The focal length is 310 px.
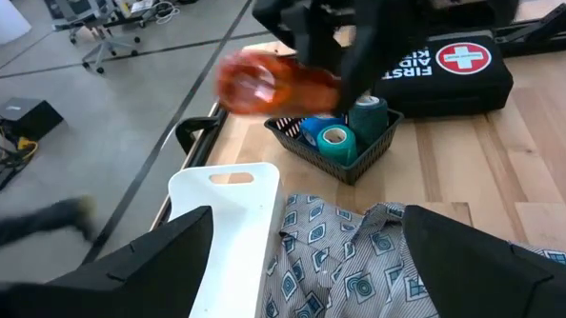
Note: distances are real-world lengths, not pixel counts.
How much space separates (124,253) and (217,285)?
11.67 inches

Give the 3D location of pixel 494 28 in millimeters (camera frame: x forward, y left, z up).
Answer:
(180, -124, 77)

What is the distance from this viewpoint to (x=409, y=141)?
0.416m

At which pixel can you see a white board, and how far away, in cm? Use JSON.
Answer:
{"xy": [230, 246], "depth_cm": 36.5}

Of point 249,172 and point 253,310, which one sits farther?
point 249,172

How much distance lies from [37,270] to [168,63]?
1.971 metres

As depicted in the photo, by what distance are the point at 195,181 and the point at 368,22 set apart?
0.864 feet

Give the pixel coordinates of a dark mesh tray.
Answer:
[349, 172]

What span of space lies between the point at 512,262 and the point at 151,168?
6.546 feet

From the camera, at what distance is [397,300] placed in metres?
0.215

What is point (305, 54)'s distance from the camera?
221mm

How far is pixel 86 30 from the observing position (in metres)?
3.995

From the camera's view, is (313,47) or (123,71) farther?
(123,71)

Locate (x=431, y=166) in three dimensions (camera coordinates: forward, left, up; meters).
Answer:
(0.379, -0.183, -0.009)

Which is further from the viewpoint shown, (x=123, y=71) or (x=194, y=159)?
(x=123, y=71)

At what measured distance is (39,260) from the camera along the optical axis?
1.573 m

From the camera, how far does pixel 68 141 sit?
91.75 inches

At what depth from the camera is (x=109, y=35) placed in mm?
3565

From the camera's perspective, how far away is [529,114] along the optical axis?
0.395 meters
